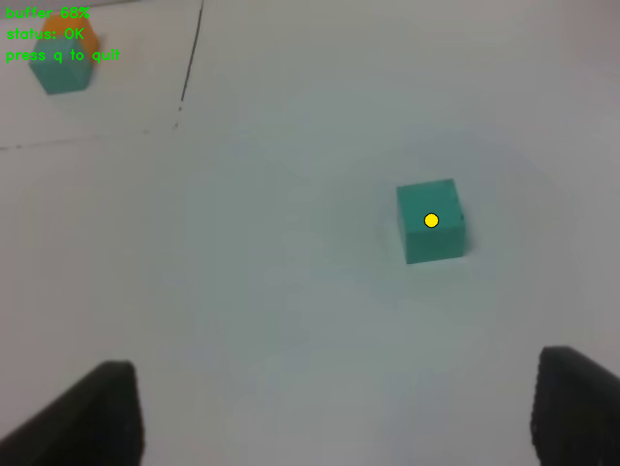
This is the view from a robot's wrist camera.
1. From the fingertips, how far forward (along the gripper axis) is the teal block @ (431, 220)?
26.7 centimetres
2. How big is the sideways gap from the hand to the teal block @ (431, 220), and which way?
right: 8.6 centimetres
